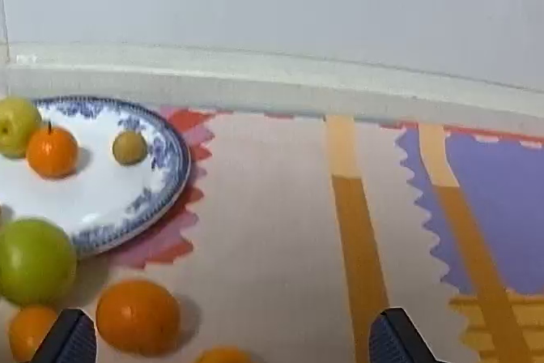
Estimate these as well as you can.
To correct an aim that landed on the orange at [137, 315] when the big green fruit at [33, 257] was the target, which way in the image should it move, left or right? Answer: Left
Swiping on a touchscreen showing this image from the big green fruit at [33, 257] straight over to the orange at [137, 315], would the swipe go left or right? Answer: Right
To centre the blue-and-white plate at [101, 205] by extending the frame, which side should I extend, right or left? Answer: Left
